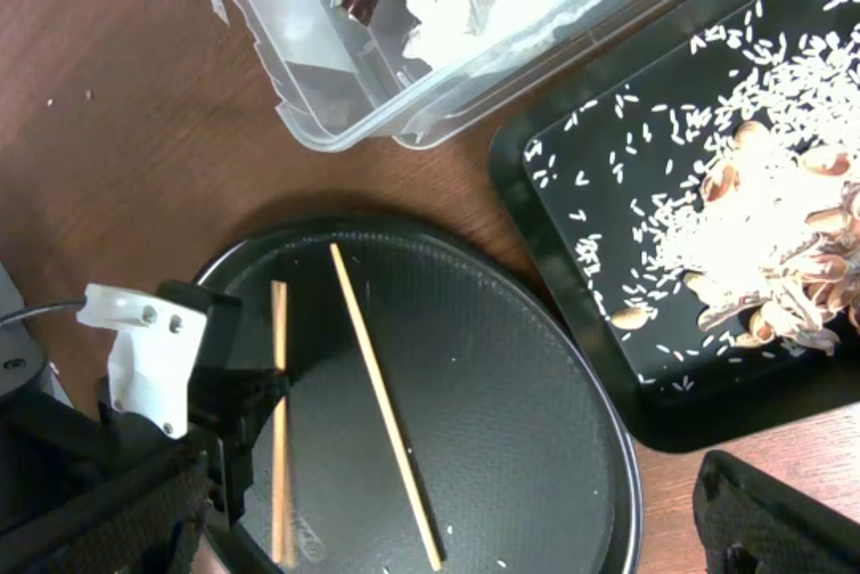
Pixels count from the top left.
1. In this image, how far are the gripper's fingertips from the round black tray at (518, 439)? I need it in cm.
24.2
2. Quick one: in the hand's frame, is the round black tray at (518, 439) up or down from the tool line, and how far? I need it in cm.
15.1 down
